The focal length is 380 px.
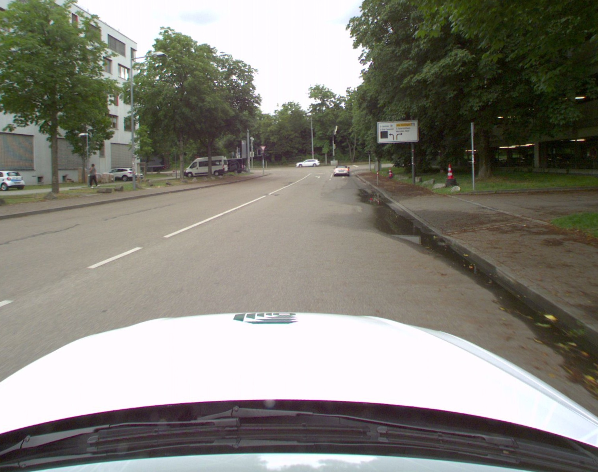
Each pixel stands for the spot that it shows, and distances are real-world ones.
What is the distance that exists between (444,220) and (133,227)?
8.06m

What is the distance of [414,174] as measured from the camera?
103 feet

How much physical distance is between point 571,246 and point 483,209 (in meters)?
5.18

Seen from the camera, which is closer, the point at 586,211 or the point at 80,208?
the point at 586,211

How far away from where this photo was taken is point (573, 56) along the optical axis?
707cm

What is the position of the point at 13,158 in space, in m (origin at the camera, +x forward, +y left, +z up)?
(32.13, 26.57, 6.83)

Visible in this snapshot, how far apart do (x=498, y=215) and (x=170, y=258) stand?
8.73 metres

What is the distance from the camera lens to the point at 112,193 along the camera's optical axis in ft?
64.2

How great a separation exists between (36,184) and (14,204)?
87.1 feet

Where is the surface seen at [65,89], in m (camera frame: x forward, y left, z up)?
(17.36, 11.91, 7.24)

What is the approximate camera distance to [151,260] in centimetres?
624

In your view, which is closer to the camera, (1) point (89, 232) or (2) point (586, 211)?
(1) point (89, 232)

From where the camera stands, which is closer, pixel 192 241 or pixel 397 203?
pixel 192 241

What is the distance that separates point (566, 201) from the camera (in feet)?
42.6

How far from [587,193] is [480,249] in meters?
11.0

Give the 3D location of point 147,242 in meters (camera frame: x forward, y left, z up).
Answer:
(7.56, 3.08, -0.13)

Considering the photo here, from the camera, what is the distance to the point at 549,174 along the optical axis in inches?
809

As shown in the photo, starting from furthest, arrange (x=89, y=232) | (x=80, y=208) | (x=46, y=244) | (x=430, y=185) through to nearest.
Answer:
(x=430, y=185) > (x=80, y=208) > (x=89, y=232) > (x=46, y=244)

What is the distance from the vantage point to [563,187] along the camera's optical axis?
16.6 meters

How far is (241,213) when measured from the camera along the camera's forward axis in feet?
41.2

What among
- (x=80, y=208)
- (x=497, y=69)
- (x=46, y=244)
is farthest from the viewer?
(x=497, y=69)

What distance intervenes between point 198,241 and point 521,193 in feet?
44.9

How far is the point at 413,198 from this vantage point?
16959mm
